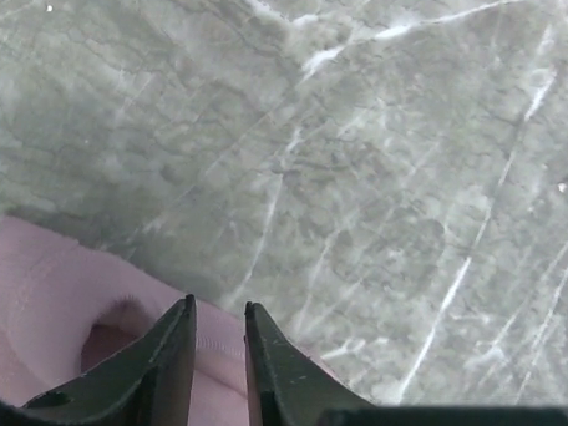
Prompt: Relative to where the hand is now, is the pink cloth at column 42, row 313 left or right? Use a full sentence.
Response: To line up with the pink cloth at column 42, row 313, the gripper must shift left.

